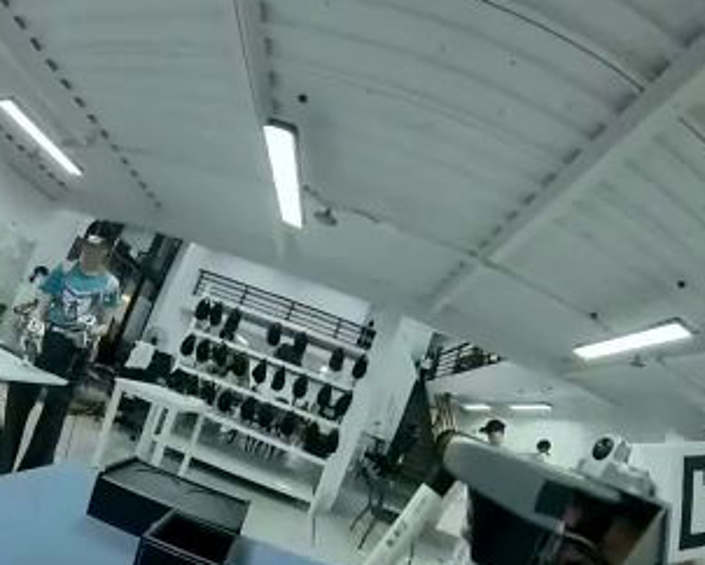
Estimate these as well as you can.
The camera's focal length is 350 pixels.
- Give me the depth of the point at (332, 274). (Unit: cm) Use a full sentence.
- The depth of the point at (332, 274) is 440 cm.
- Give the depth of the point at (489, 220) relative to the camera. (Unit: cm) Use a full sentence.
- Judging by eye, the point at (489, 220) is 275 cm from the camera.
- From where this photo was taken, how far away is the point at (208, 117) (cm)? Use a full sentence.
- The point at (208, 117) has a depth from the camera of 267 cm.
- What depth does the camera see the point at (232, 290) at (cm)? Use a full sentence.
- The point at (232, 290) sits 440 cm from the camera.
